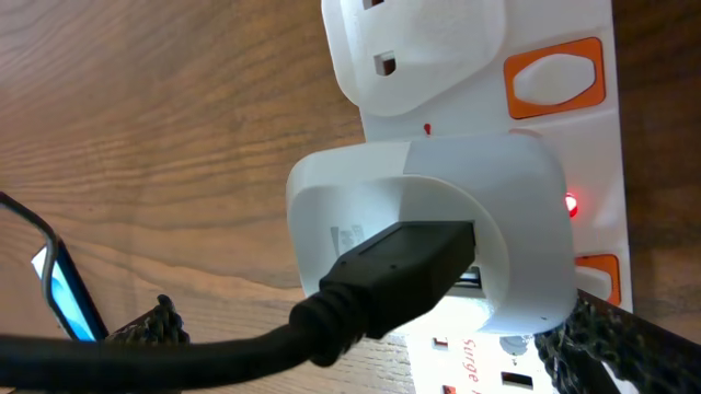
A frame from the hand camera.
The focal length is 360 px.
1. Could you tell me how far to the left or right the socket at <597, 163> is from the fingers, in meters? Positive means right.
+0.063
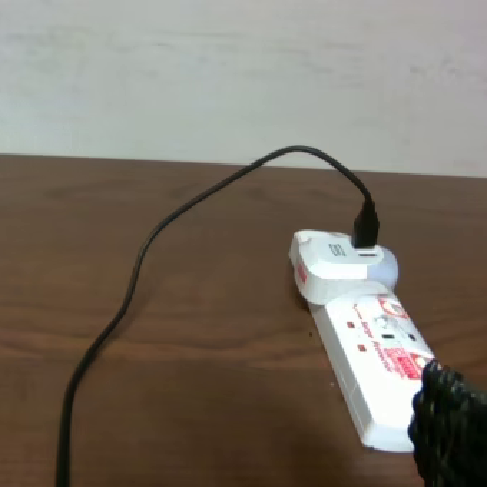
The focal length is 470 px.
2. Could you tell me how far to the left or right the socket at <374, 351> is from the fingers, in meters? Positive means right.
+0.125
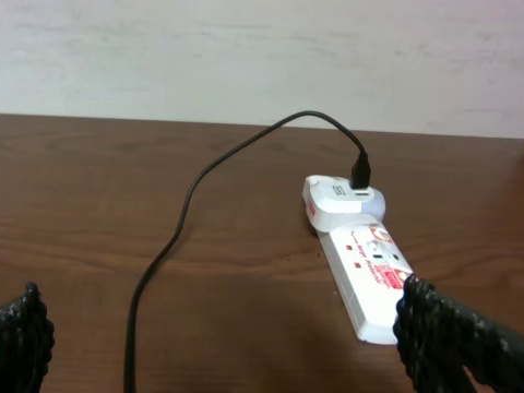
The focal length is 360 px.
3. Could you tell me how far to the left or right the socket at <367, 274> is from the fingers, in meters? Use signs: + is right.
+0.122
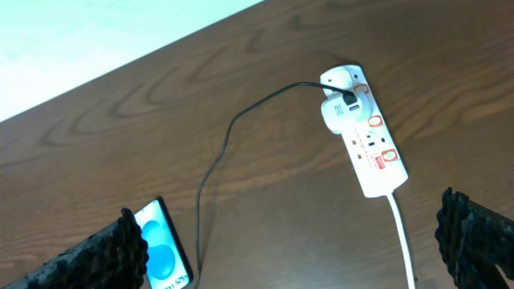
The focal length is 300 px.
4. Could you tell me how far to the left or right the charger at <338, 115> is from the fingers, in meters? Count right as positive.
+0.081
